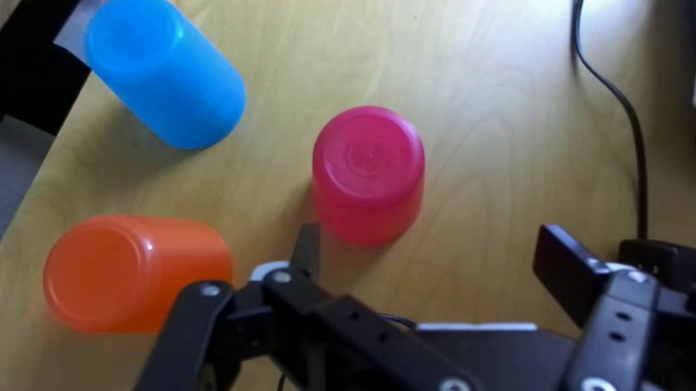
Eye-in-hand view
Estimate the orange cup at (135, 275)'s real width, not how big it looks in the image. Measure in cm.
Roughly 5.9 cm
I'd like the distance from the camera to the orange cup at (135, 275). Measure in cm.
Roughly 18.9 cm
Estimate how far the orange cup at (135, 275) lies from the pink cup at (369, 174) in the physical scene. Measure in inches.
Roughly 4.8 in
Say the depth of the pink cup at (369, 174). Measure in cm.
Roughly 19.4 cm
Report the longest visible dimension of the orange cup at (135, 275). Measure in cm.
Roughly 10.2 cm
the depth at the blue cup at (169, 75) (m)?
Roughly 0.224 m
